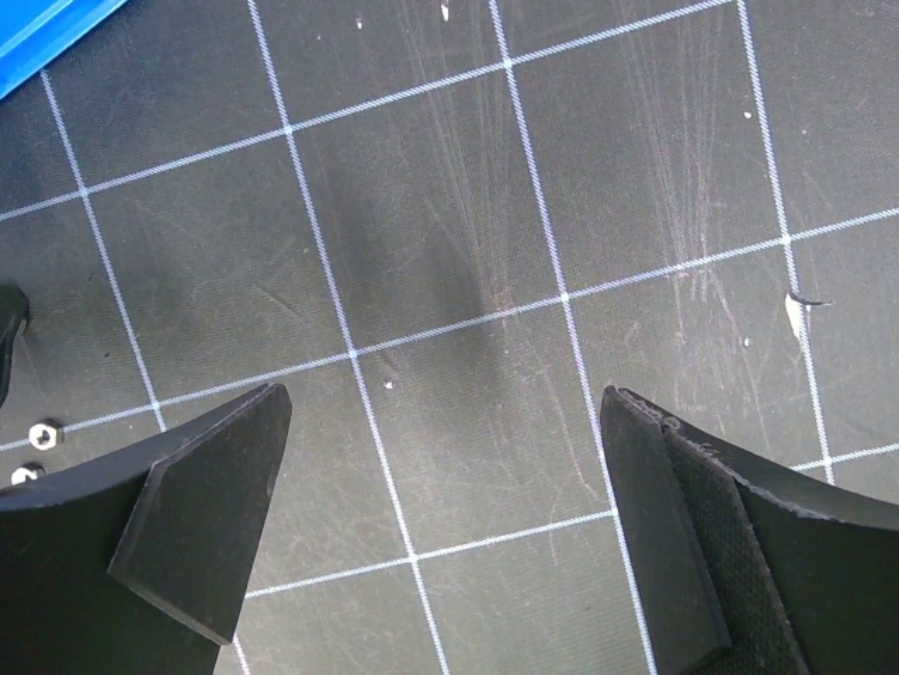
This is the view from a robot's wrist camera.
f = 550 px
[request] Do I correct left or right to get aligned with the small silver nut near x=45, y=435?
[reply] left
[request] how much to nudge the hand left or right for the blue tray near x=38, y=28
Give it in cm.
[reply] 18 cm left
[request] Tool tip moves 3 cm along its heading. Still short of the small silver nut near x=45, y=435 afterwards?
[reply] yes
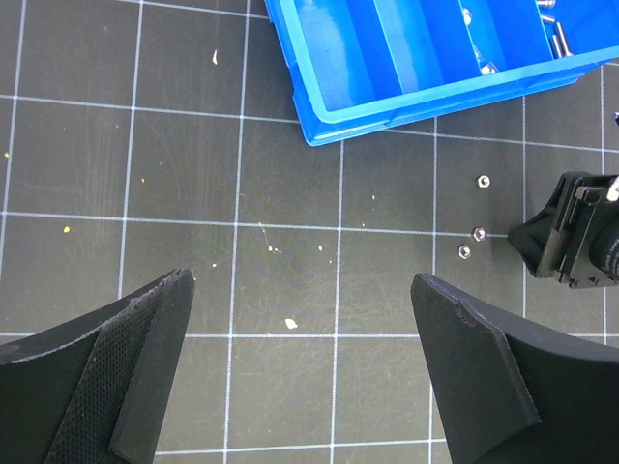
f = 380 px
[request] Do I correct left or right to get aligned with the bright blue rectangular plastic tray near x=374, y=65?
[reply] right
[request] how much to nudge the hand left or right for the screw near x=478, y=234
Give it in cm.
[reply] 19 cm right
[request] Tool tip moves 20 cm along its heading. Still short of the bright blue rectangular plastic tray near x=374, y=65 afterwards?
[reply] yes
